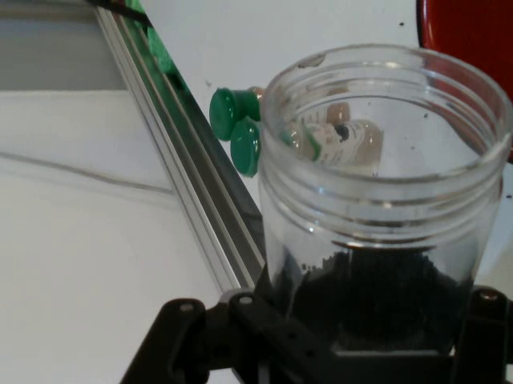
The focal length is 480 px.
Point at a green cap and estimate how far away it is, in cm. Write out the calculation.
Position in the image: (244, 143)
Edge pixels: (245, 117), (245, 175)
Size in pixels = 175 - 117 = 58 px
Actual size ≈ 3.8 cm
Distance from the camera = focal length × actual size / size in pixels = 480 × 3.8 / 58 = 31.4 cm
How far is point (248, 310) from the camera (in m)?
0.132
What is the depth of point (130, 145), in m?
0.831
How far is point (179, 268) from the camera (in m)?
0.690
